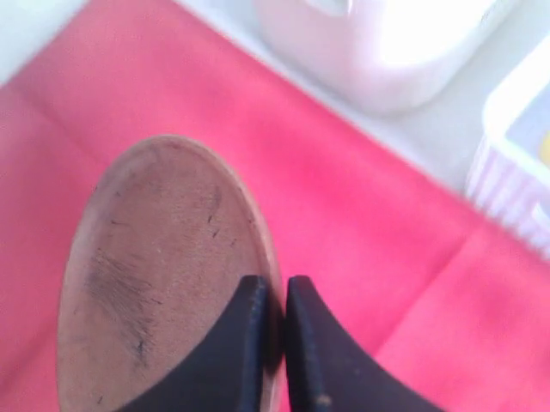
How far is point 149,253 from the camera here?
0.539ft

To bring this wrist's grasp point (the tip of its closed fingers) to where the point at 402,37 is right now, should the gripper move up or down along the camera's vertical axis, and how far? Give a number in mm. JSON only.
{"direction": "up", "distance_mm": 110}

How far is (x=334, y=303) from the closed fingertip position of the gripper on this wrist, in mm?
151

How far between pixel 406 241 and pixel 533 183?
90 millimetres

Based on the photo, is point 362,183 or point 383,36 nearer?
point 383,36

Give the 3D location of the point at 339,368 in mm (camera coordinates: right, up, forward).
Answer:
(11, -31, 73)

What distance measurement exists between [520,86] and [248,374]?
20.0 cm

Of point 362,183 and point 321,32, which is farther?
point 362,183

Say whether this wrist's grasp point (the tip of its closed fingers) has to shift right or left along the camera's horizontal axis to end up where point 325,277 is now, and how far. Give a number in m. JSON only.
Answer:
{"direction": "right", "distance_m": 0.031}

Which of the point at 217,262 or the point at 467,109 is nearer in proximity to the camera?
the point at 217,262

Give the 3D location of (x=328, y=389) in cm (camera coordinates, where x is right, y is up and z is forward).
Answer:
(0.9, -3.1, 6.6)

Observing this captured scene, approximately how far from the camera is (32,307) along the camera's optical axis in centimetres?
29.5

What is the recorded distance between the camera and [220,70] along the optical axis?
34.1cm

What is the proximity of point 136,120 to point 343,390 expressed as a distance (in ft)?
1.005

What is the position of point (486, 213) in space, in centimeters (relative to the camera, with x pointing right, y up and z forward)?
(12.9, -1.4, 25.9)

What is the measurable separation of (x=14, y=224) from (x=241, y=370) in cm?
31.3

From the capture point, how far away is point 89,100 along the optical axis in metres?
0.348

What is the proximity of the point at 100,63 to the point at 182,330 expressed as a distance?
288 mm

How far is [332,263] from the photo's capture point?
0.889 feet

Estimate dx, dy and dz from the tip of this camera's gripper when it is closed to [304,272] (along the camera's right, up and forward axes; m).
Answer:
(0.018, -0.020, 0.151)

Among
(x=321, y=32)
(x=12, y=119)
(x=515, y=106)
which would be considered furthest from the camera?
(x=12, y=119)

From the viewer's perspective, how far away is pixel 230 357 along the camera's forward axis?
3.01 inches

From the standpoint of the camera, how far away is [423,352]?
0.244 metres

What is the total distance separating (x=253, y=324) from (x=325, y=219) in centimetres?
19.8

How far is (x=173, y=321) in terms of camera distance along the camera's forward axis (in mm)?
151

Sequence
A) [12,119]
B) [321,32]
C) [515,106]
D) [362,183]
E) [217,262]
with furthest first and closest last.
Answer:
[12,119]
[362,183]
[321,32]
[515,106]
[217,262]

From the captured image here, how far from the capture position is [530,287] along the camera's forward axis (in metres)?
0.245
